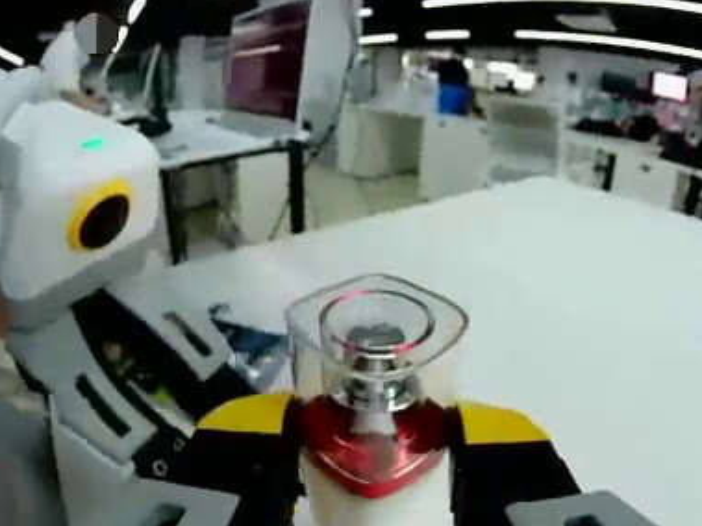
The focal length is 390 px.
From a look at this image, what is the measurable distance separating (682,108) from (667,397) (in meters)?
5.131

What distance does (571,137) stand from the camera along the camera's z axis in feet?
6.466

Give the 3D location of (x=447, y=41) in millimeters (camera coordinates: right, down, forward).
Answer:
(1269, -2937, 4518)

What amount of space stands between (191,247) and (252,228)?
0.402m

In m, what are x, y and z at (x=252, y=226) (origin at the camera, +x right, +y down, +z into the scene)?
(-0.534, -0.189, 2.082)

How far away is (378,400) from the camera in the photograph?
0.091 meters

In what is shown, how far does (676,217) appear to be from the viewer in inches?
27.42

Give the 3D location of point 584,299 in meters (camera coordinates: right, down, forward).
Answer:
(0.277, 0.050, 0.409)

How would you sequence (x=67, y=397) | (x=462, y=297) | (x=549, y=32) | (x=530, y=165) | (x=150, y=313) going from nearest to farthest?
(x=67, y=397) < (x=150, y=313) < (x=462, y=297) < (x=530, y=165) < (x=549, y=32)

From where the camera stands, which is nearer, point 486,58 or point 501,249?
point 501,249

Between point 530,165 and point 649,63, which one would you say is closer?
point 530,165

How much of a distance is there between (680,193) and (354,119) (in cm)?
276.8

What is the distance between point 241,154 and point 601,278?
21.80 inches

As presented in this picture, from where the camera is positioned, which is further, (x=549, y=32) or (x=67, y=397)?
(x=549, y=32)

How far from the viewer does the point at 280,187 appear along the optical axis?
6.821 ft

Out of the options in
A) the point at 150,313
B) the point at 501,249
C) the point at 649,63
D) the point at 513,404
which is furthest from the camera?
the point at 649,63

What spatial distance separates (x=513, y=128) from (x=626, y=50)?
3.770 metres

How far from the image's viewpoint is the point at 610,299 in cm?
40.4

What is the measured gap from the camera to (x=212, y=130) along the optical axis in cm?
71.4

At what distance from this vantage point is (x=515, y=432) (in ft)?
0.284

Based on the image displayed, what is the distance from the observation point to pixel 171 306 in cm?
16.2

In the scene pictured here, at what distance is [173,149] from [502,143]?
185.2 cm

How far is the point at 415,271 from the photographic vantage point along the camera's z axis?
48.7 centimetres
